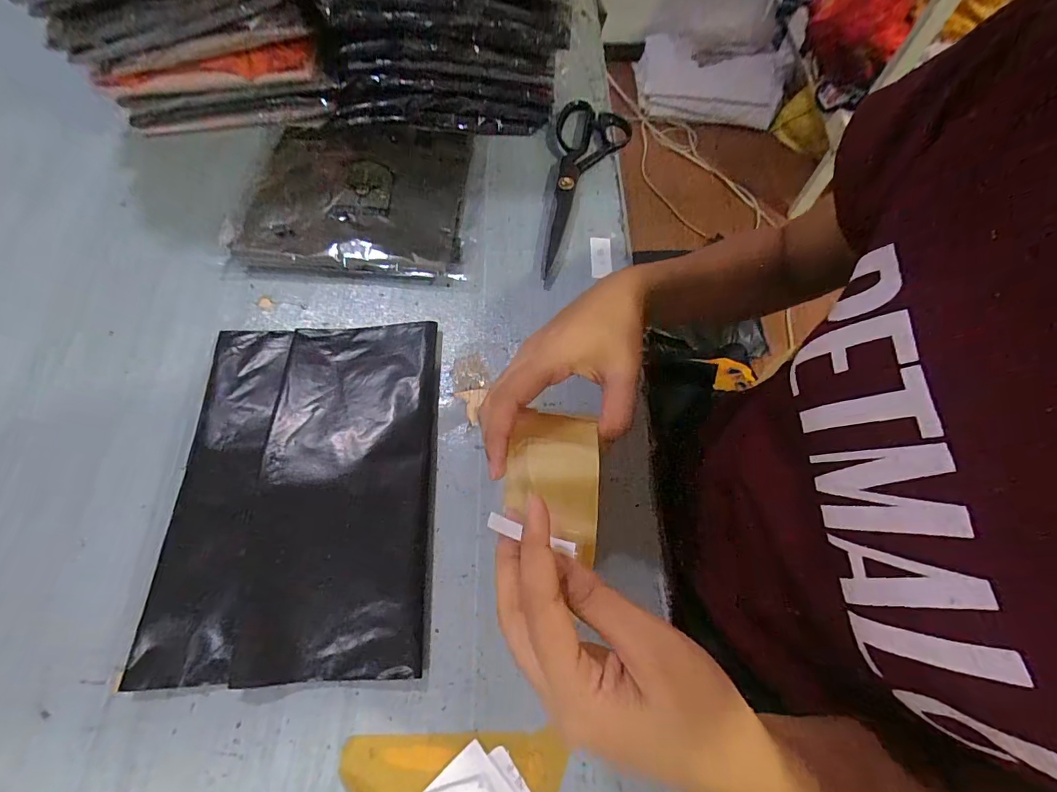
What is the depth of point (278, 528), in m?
0.346
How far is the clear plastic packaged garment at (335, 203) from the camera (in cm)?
47.8
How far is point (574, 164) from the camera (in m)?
0.476
